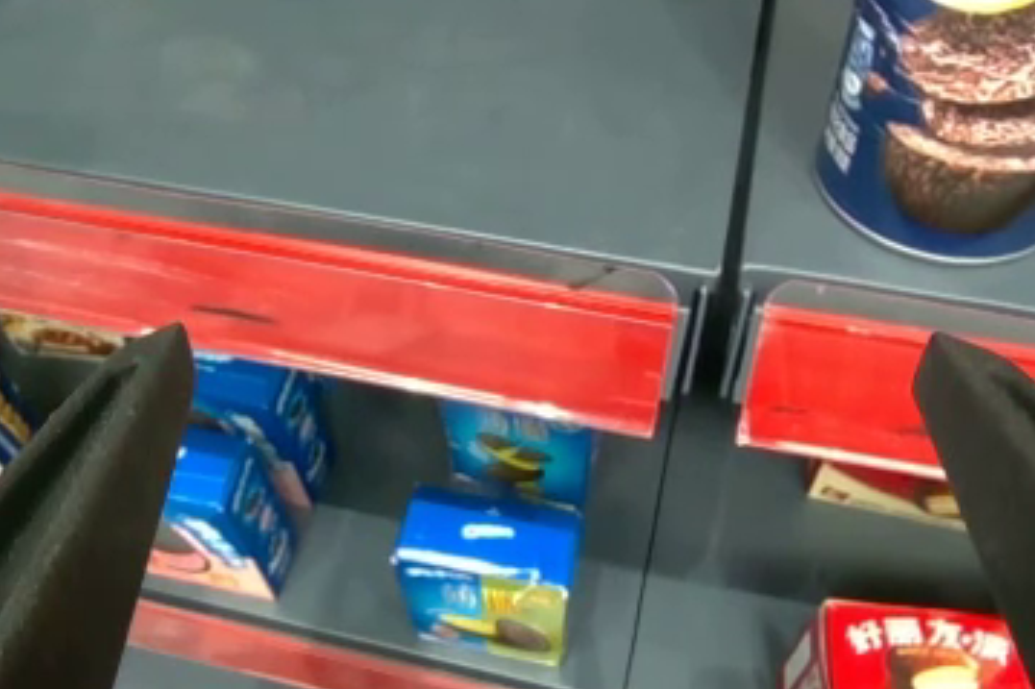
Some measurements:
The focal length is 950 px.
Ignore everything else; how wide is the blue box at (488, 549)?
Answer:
99 millimetres
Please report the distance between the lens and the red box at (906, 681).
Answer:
484 millimetres
